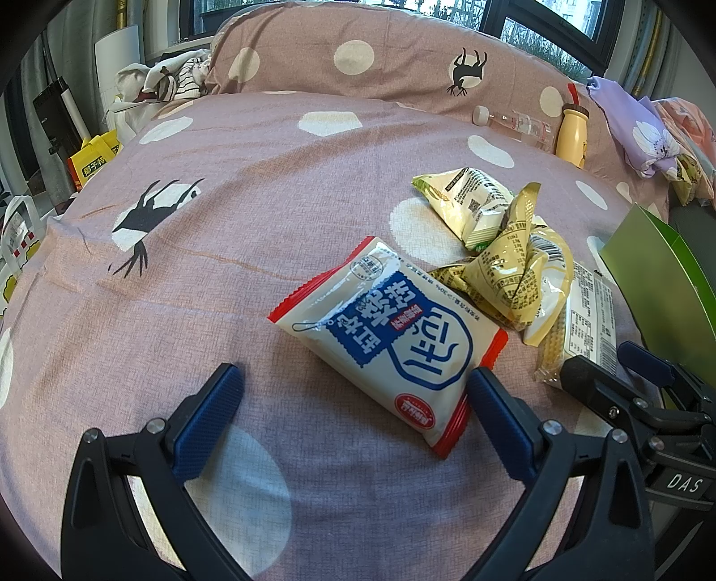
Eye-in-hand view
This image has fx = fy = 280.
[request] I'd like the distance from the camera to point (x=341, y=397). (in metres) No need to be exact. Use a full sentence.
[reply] The depth of point (x=341, y=397) is 0.10 meters.
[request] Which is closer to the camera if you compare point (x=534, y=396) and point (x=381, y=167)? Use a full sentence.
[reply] Of point (x=534, y=396) and point (x=381, y=167), nearest the camera position is point (x=534, y=396).
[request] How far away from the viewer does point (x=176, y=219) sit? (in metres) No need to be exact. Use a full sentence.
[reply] The distance between the lens and point (x=176, y=219) is 0.13 meters.
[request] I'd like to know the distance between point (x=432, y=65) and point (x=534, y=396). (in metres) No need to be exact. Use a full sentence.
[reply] Point (x=534, y=396) lies at a distance from point (x=432, y=65) of about 0.51 meters.
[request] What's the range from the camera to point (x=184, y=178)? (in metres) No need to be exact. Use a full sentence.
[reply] Point (x=184, y=178) has a depth from the camera of 0.17 meters.
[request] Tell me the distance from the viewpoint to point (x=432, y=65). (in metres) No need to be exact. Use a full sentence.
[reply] The depth of point (x=432, y=65) is 0.34 meters.
